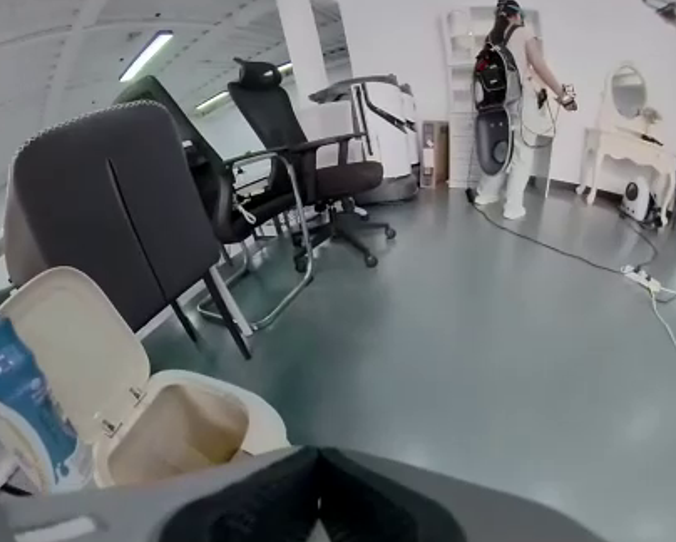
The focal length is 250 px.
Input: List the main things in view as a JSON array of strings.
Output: ["office chairs", "open cream container with a lid", "person wearing a backpack", "white dressing table", "oval mirror", "white shelf", "power strip", "cable", "ceiling lights"]
Input: The point located at (223, 403) or the spot at pixel (337, 291), which one's closer?
Output: the point located at (223, 403)
Input: Relative to the spot at pixel (104, 311), how far back does the spot at pixel (310, 201) sit?
Output: 95.0 cm
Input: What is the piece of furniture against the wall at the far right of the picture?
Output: It is a white dressing table with an oval mirror.
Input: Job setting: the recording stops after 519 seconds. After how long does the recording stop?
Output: 519 seconds
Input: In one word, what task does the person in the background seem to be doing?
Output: Teleoperation
